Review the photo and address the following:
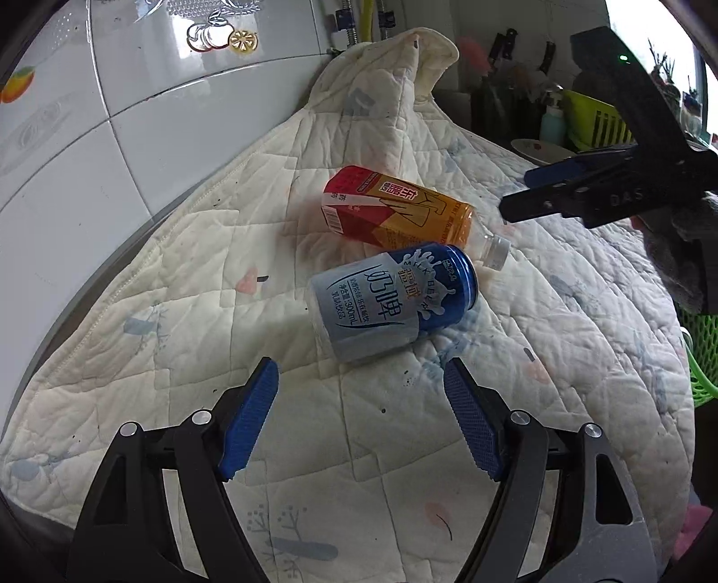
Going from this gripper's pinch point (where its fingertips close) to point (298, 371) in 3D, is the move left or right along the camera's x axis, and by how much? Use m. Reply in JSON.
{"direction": "left", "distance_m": 0.047}

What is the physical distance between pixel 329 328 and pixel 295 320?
3.17 inches

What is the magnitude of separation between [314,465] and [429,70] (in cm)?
47.2

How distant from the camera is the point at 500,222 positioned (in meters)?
0.29

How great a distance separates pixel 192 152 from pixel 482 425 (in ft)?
0.98

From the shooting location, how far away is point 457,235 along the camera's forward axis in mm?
212

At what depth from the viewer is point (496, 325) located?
20.3 cm

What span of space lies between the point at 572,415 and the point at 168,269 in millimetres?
326

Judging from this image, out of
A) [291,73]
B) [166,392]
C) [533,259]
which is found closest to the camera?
[166,392]

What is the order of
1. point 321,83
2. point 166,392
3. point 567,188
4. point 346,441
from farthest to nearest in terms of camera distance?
1. point 321,83
2. point 166,392
3. point 346,441
4. point 567,188

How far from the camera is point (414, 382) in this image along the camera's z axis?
18.1 centimetres

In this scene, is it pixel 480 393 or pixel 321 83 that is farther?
pixel 321 83

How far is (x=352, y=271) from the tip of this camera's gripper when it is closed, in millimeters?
65

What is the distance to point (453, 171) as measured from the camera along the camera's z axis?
374 mm

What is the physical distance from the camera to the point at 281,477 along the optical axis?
0.14m

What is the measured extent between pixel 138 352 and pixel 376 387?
0.640 ft

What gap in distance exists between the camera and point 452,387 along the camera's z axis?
10.6cm

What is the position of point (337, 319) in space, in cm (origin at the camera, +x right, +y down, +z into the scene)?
(-1.4, 1.7, 16.0)

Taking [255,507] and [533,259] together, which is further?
[533,259]

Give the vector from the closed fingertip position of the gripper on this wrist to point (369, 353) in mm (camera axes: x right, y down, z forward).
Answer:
(6, 7, 49)

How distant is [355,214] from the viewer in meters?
0.25

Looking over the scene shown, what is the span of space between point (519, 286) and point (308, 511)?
0.806 ft

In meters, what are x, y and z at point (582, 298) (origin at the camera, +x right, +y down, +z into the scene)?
(0.211, 0.008, 0.202)

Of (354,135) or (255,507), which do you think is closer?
(255,507)

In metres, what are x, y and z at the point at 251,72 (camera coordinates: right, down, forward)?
(-0.126, -0.251, 0.227)

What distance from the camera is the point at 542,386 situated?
0.520ft

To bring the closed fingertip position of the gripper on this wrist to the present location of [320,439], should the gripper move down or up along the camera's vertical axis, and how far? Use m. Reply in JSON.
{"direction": "down", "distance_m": 0.062}
